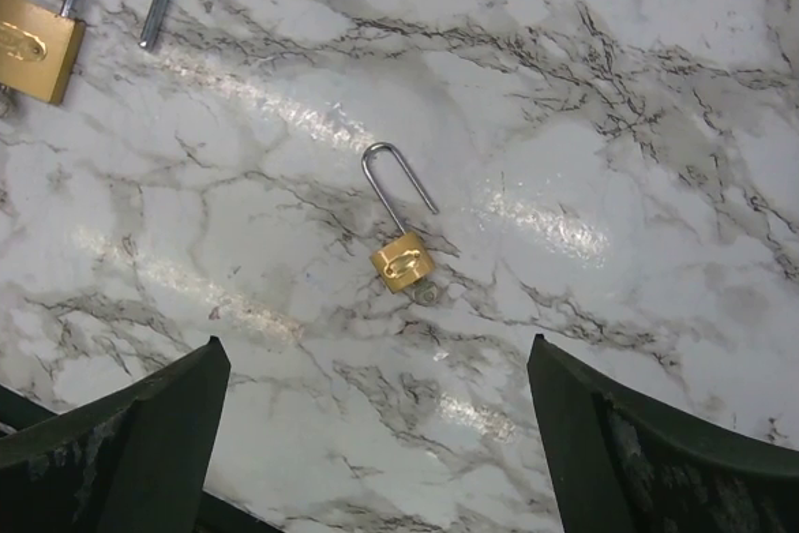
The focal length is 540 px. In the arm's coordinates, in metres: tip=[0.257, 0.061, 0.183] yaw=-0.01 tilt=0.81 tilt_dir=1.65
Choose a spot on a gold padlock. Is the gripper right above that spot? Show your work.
Gold padlock: at (404, 262)
Where the gripper would land: (412, 300)
Gap right in the image ≈ -0.004 m
Gap up in the image ≈ 0.024 m
Image right, in the arm's axes = (cos(yaw), sin(yaw)) = (cos(-0.01), sin(-0.01)) = (1.000, -0.010)
Image up, in the arm's axes = (-sin(yaw), cos(yaw)) = (0.010, 1.000)
Move = gap right × image right + gap up × image up = -0.004 × (1.000, -0.010) + 0.024 × (0.010, 1.000) = (-0.004, 0.024) m
Goal = tip + move = (0.257, 0.061) + (-0.004, 0.024) = (0.253, 0.085) m
Length of the move = √((-0.004)² + 0.024²) = 0.024 m
Lined up (within 0.02 m)? 0.024 ≥ 0.02, so no
